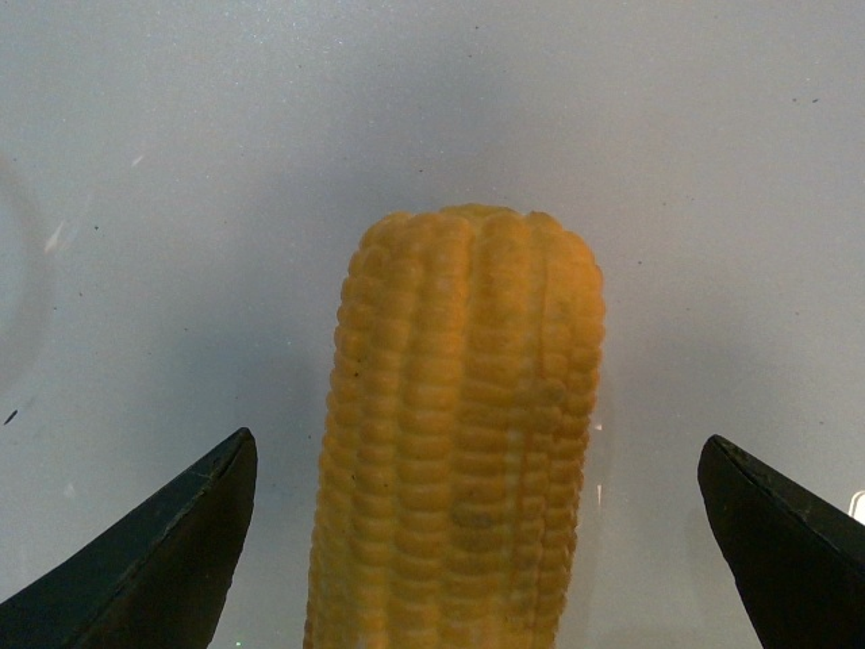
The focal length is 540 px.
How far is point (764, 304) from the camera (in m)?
0.134
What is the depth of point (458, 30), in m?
0.136
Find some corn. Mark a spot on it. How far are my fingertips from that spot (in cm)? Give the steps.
Where the fingertips would meet: at (475, 451), depth ≈ 10.0 cm
Corn: at (461, 399), depth ≈ 8.5 cm
Ahead = object depth − fingertip depth = 8.5 − 10.0 = -1.5 cm
Right of the fingertips ≈ -0.3 cm
Down from the fingertips ≈ -1.2 cm
Total distance = √(ahead² + right² + down²) = √((-1.5)² + (-0.3)² + (-1.2)²) = 1.9 cm
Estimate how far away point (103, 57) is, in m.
0.139
